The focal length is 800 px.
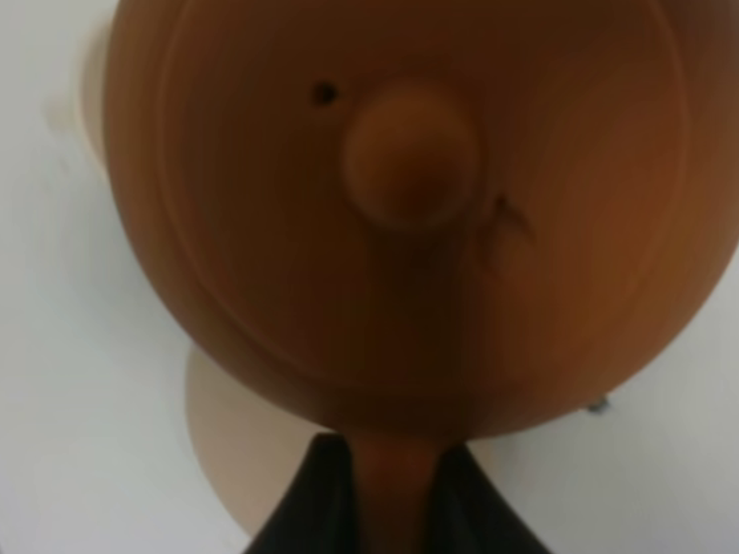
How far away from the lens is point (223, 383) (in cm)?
30.0

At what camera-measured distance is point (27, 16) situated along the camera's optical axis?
29.9cm

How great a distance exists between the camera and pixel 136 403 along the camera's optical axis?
12.78 inches

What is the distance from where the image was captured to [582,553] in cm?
24.9

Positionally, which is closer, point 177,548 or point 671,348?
point 671,348

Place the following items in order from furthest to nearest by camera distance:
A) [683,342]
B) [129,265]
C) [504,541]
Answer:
[129,265], [683,342], [504,541]

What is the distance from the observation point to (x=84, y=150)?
0.303 meters

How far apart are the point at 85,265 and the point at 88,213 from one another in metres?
0.022

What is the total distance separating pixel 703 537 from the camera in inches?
9.03

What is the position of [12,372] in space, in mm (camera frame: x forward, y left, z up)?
(357, 156, -42)

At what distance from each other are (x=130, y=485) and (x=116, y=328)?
0.069m

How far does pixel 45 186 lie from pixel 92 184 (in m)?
0.025

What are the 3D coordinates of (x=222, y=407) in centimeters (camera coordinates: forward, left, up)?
(30.3, 5.5, -4.9)

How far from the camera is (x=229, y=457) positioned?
1.012 feet

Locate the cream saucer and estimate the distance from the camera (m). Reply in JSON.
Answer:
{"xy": [227, 449], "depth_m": 0.307}

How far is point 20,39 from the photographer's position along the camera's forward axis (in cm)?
30.3

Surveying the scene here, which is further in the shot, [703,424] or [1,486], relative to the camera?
[1,486]

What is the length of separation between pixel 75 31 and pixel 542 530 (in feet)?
0.765
